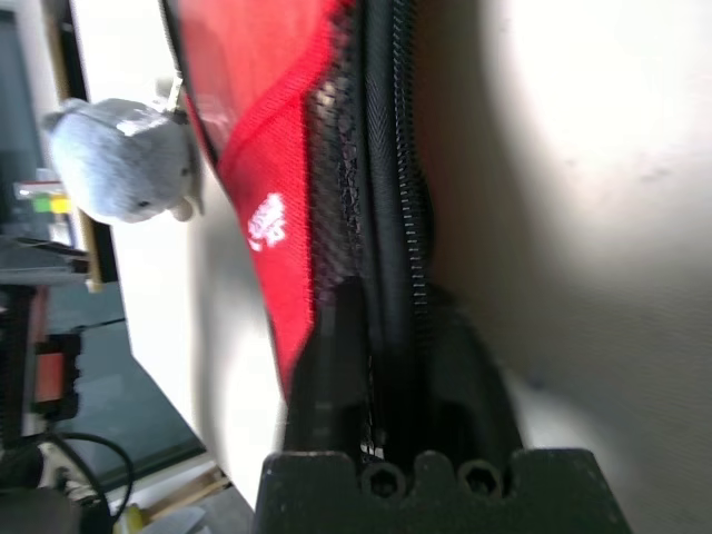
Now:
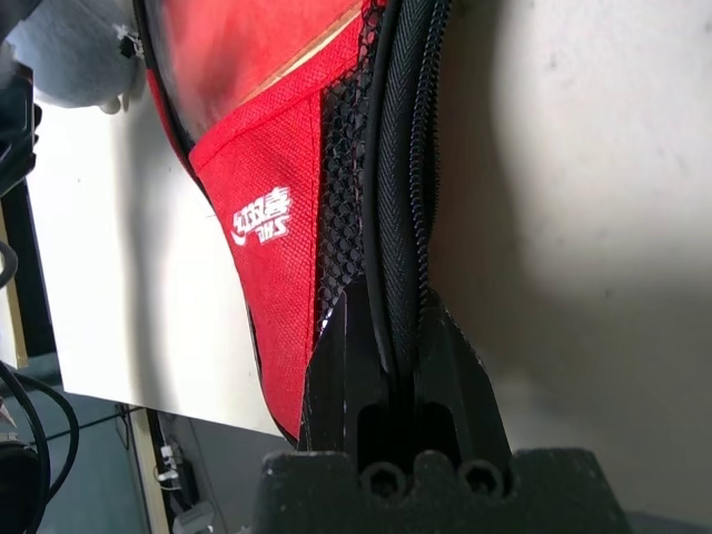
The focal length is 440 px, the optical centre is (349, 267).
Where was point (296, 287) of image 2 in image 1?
moved
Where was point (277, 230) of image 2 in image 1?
moved
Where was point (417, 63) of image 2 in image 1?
moved
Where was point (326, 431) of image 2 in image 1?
on the gripper
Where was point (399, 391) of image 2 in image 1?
on the gripper
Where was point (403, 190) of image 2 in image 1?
moved
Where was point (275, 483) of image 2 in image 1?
on the gripper
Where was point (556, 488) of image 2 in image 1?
on the gripper
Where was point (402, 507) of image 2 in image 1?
on the gripper
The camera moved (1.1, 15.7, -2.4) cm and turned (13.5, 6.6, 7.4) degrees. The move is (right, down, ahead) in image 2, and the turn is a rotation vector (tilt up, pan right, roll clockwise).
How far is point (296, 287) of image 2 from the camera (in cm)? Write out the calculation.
In image 1: it moved, so can't triangulate
Estimated depth ≈ 14.0 cm
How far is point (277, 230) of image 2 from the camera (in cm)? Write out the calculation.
In image 1: it moved, so can't triangulate
Estimated depth ≈ 14.2 cm
